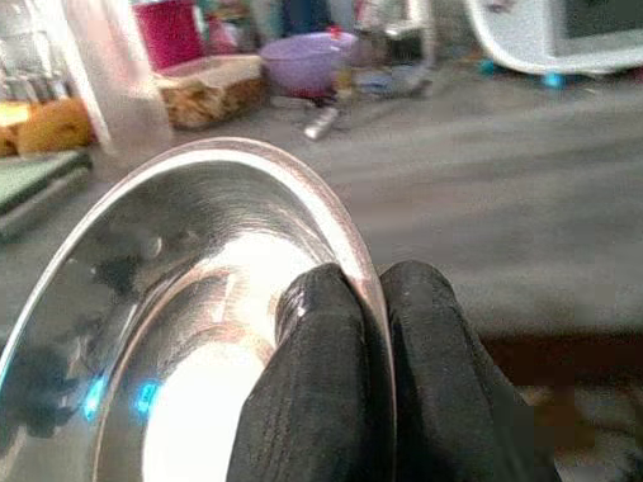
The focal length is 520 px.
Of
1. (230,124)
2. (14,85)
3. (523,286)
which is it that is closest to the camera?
(523,286)

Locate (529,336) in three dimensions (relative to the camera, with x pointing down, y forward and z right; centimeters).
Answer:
(4.6, 24.2, 10.0)

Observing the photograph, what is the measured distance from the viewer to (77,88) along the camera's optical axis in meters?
0.56

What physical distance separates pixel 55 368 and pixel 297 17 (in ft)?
2.44

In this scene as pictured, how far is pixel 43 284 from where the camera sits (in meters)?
0.16

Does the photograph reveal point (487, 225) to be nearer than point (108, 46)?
Yes

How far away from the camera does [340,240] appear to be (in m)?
0.10

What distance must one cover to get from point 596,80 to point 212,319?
50.1cm

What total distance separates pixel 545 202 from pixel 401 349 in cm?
26.7

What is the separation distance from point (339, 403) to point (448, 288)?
3.6cm

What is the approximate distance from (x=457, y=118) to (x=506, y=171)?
145 mm

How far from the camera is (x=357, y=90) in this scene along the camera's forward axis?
0.63 metres

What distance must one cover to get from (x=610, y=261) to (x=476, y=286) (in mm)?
63

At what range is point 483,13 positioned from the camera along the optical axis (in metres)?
0.56

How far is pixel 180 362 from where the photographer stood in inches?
6.44

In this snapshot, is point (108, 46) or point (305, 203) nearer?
point (305, 203)

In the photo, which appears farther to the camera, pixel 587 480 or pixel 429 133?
pixel 587 480

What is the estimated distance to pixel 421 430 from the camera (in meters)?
0.06

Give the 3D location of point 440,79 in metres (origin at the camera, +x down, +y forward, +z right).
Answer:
(-0.194, 0.618, 0.143)

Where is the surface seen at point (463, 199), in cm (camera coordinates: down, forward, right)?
(-2.6, 32.8, 9.1)

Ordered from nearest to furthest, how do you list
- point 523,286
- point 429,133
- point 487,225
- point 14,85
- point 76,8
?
point 523,286 → point 487,225 → point 429,133 → point 76,8 → point 14,85

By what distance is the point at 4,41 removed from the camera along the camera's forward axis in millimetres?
840

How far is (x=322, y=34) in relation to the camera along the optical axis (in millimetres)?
767
